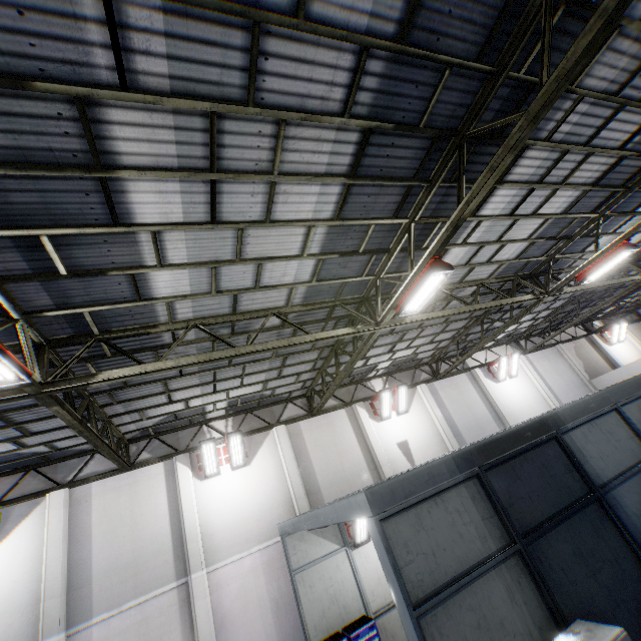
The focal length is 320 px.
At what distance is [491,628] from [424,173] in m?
7.09

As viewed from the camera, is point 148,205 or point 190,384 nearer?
point 148,205

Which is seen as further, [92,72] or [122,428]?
[122,428]

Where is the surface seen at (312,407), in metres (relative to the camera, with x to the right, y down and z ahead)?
(-0.35, 4.02, 14.86)

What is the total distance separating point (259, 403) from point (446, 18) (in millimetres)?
13160

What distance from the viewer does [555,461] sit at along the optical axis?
5.58m

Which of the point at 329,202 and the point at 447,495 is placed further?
the point at 329,202

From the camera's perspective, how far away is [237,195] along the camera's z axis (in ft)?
17.3

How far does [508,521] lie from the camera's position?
472 centimetres

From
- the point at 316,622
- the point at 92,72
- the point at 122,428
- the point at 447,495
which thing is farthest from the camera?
the point at 122,428

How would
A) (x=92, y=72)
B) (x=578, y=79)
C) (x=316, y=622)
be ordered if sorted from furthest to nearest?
(x=316, y=622) → (x=578, y=79) → (x=92, y=72)

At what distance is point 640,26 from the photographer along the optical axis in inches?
203

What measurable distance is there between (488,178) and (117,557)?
14767 mm

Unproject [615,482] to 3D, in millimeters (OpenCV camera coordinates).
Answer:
(5144, 2821, 5590)

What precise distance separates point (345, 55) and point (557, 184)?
6.89m

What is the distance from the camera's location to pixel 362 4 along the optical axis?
375 cm

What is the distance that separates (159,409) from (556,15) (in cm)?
1335

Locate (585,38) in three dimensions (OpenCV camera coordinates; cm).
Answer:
(324, -345, 392)

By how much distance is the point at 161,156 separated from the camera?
4367 millimetres

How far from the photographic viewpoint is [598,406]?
6520 millimetres

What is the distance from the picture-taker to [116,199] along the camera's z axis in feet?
15.2

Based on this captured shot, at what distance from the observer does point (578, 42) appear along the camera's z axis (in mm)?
3977

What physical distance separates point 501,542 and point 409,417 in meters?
11.9
